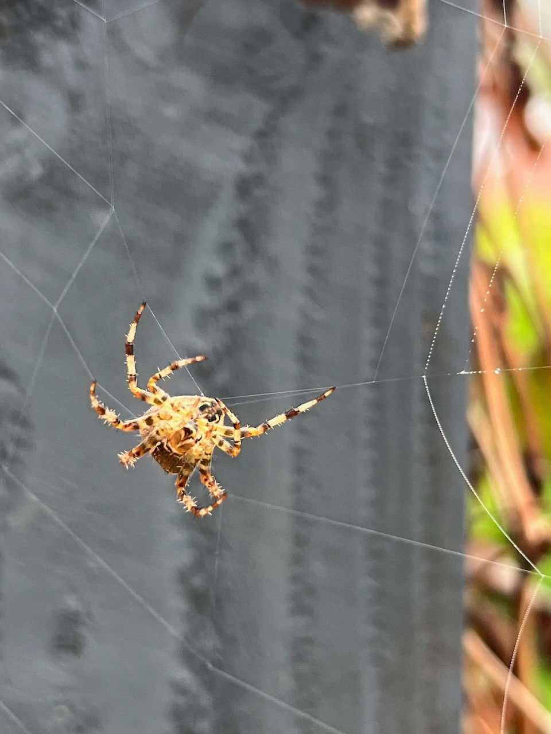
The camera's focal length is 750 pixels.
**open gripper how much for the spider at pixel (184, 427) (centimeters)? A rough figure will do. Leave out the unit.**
2

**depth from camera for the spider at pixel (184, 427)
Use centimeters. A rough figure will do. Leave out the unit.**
8

